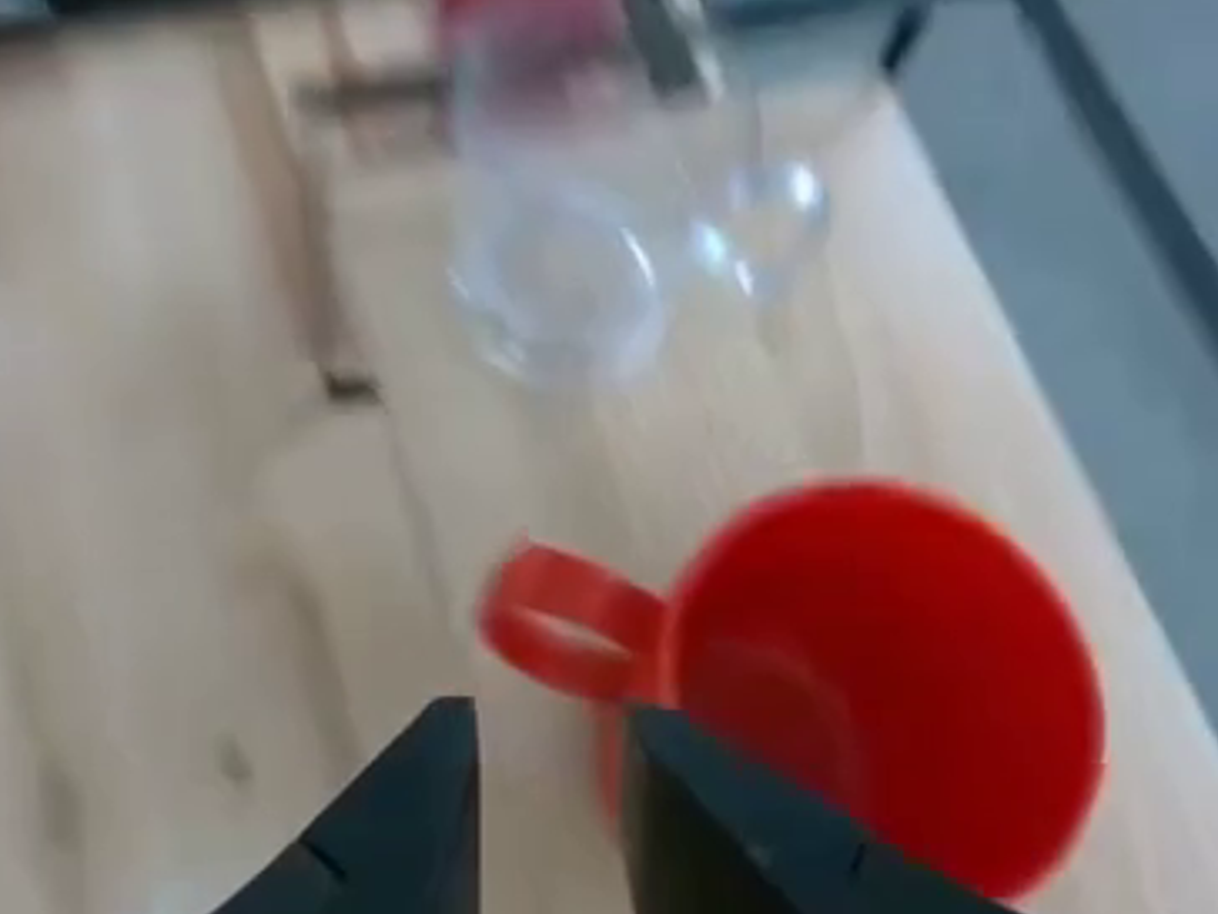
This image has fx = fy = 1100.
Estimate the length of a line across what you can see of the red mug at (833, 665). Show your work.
Actual size ≈ 12.1 cm
Opposite edges: (488, 587), (1102, 726)
Size in the image = sqrt((1102 - 488)^2 + (726 - 587)^2) = 630 px
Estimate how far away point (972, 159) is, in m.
1.631
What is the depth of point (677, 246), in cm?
34.1
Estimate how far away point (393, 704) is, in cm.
43.7
